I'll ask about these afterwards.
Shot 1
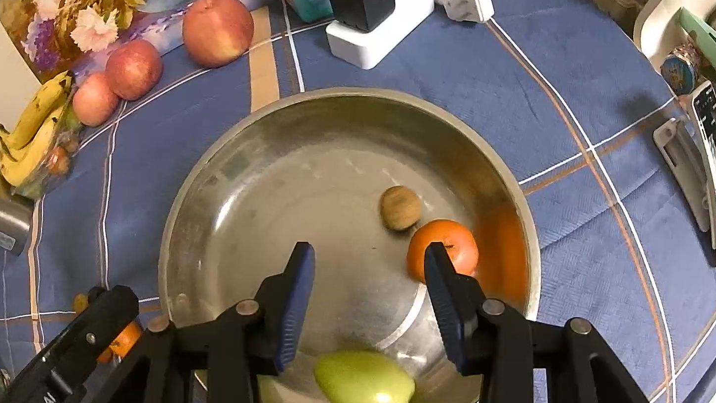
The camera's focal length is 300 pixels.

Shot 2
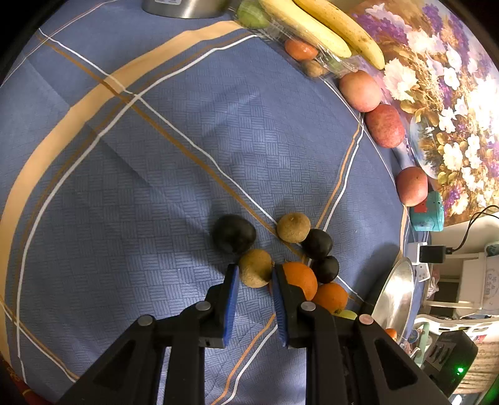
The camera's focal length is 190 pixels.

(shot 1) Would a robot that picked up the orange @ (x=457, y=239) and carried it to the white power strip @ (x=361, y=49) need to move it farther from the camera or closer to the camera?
farther
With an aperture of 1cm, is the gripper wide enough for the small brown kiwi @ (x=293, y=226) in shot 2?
no
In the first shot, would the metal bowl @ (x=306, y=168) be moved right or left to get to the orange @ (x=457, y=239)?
right
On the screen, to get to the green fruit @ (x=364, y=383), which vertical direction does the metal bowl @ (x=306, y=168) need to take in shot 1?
down
